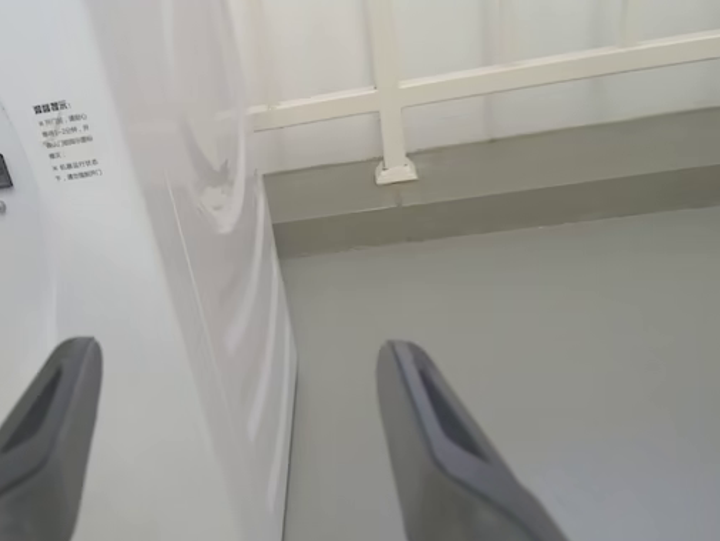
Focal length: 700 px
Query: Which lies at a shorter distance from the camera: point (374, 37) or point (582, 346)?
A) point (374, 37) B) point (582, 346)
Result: B
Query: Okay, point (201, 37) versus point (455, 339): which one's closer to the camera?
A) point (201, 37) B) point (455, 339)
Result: A
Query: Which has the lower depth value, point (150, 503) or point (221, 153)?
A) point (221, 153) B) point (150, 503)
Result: B
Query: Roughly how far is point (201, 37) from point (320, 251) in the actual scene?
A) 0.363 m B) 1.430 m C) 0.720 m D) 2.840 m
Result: C
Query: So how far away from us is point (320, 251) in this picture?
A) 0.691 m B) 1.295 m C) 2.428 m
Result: B
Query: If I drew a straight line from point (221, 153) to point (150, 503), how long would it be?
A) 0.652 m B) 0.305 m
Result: B
